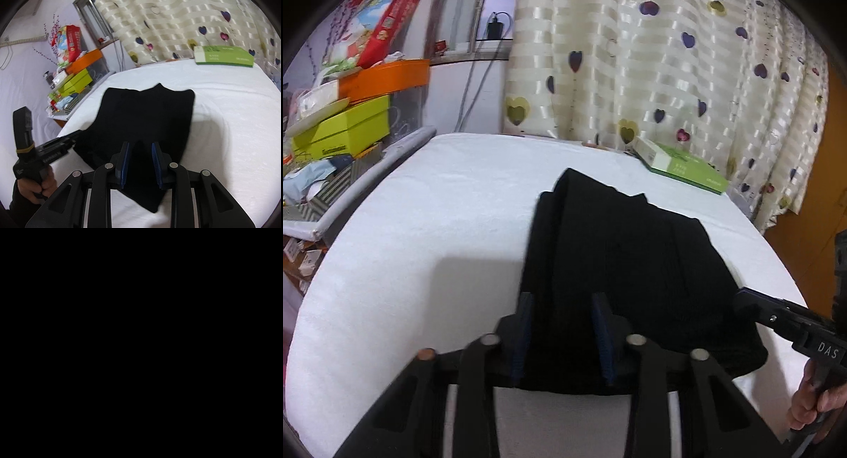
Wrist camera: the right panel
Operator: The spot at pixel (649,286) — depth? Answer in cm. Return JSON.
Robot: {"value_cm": 16.7}
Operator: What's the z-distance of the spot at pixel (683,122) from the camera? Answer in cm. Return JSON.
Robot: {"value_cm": 49.7}
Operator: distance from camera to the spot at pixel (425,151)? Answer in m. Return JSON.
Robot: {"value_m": 0.318}
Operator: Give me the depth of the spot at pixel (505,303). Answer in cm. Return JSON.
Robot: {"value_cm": 14.9}
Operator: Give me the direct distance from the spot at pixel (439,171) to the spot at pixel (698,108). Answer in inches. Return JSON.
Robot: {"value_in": 27.5}
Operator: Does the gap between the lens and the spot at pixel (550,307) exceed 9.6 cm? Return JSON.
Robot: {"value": true}
